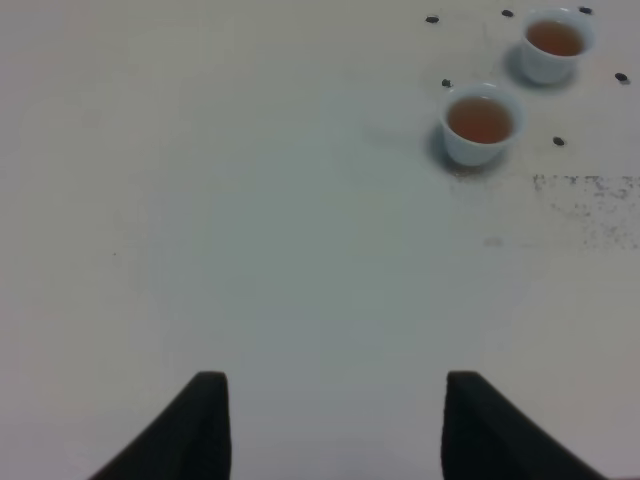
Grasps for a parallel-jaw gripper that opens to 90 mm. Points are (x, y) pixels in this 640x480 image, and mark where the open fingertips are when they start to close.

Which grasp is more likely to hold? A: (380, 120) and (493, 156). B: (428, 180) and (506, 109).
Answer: B

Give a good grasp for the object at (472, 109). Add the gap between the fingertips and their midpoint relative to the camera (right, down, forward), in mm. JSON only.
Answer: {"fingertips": [[416, 129], [530, 161]], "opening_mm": 75, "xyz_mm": [95, -64, 393]}

